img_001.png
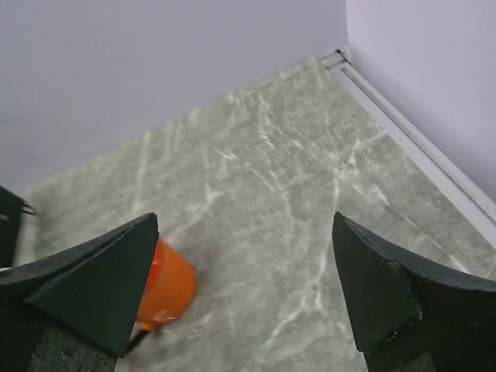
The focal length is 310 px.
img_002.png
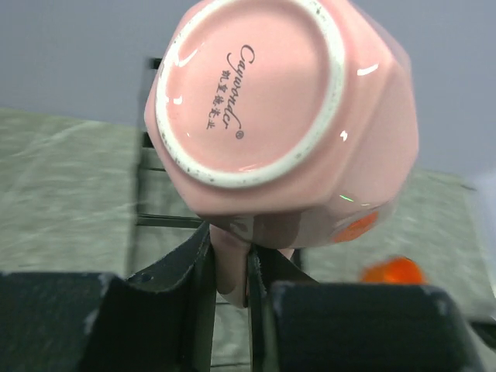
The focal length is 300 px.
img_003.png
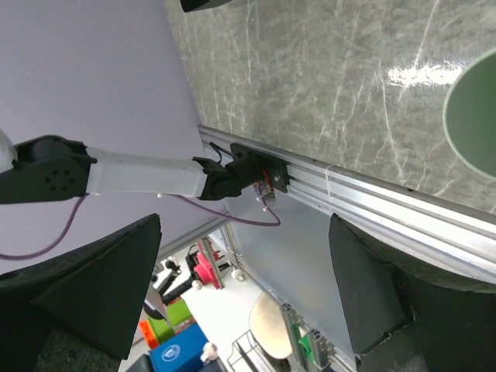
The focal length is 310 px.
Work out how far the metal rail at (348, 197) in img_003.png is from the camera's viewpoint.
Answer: 45.7cm
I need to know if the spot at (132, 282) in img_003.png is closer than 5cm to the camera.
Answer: No
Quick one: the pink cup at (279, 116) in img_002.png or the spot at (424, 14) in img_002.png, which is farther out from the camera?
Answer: The spot at (424, 14) in img_002.png
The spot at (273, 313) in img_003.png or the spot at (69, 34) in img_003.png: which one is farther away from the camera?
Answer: The spot at (273, 313) in img_003.png
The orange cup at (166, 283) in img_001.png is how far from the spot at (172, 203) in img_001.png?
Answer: 16.0cm
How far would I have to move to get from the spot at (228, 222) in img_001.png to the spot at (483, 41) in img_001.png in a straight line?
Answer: 33.2cm
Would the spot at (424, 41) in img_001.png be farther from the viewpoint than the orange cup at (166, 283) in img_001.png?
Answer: Yes
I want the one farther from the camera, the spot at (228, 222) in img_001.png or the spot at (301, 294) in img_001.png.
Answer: The spot at (228, 222) in img_001.png
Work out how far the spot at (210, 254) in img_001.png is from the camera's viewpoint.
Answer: 37.6cm
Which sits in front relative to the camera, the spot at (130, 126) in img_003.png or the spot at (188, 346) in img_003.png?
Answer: The spot at (130, 126) in img_003.png
